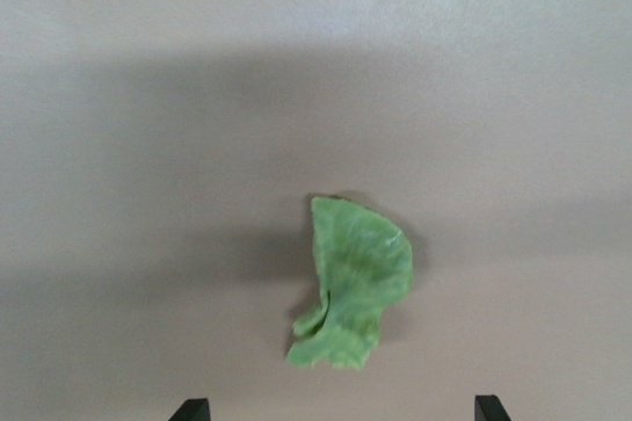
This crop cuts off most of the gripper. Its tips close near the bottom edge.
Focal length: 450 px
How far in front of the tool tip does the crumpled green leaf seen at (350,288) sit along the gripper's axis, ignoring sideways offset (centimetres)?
13.0 cm

